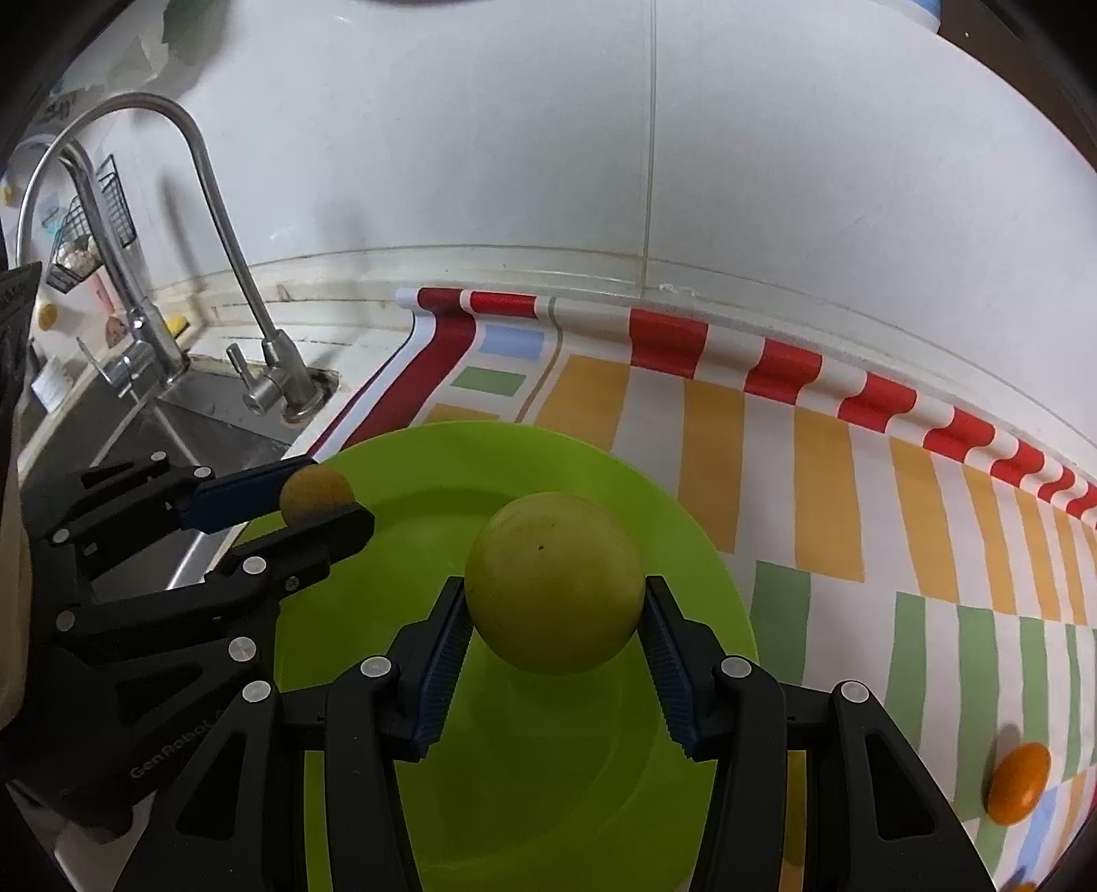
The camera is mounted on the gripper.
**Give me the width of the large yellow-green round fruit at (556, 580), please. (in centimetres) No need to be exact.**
~4 centimetres

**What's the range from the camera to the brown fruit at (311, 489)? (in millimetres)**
~128 millimetres

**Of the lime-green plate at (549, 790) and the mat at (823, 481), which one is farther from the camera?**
the mat

